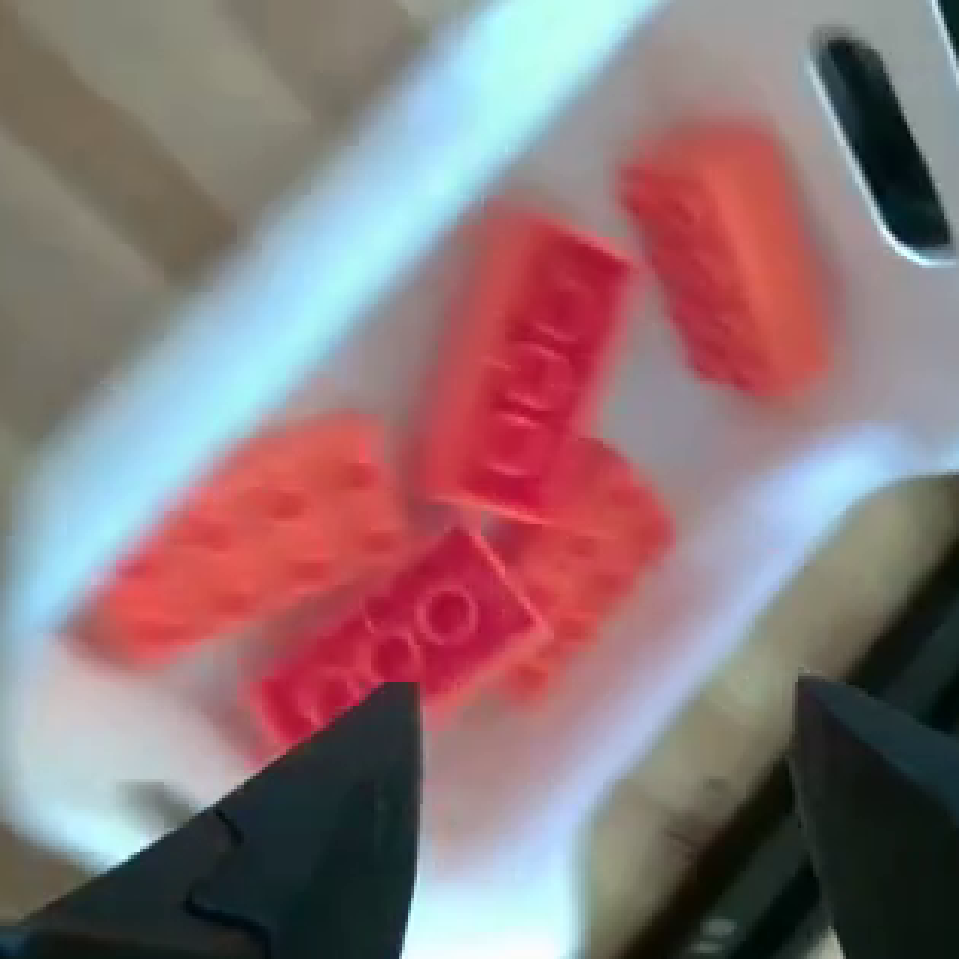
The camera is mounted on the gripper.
gripper aperture needed for the orange block @ (710, 202)? Use cm. Round it. Answer in JSON.
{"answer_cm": 4}

The orange block @ (710, 202): how long? Use cm. Round it. Answer in JSON.
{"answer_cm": 7}

